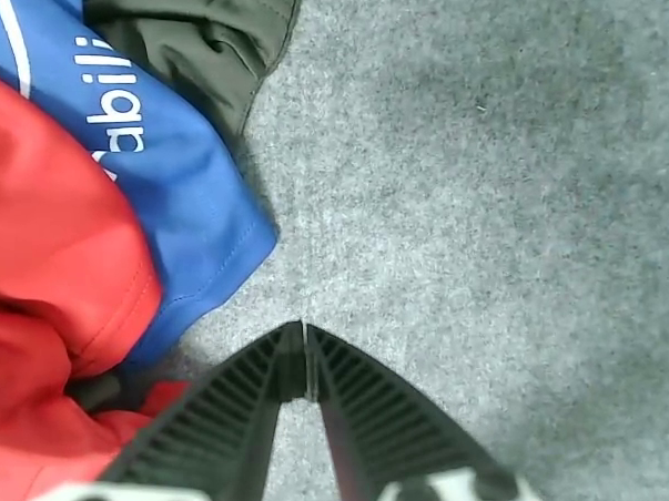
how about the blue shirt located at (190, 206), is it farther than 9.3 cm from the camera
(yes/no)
Yes
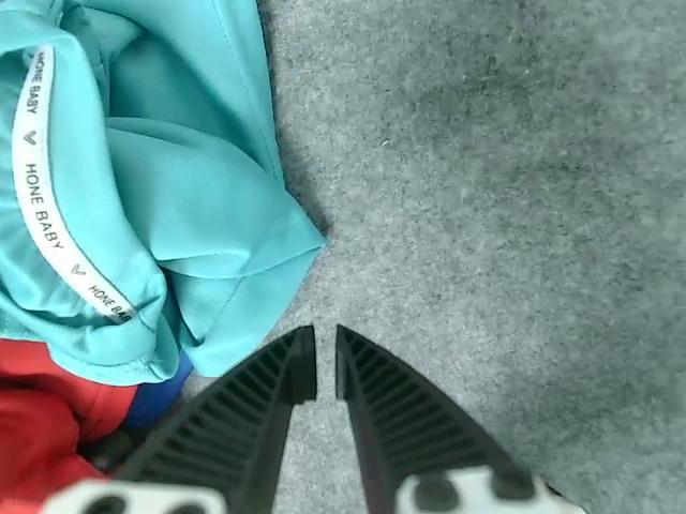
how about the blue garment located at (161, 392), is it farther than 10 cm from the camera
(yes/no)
Yes
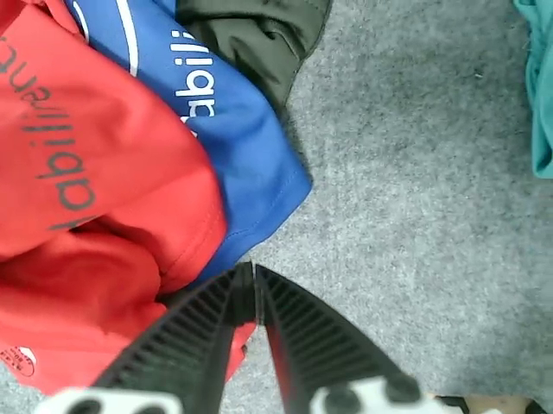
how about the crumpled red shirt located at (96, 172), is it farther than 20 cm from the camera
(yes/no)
No
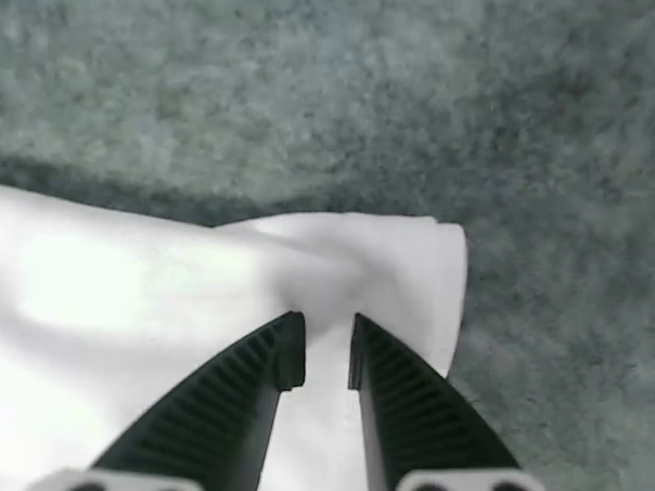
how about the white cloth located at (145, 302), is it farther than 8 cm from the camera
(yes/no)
Yes
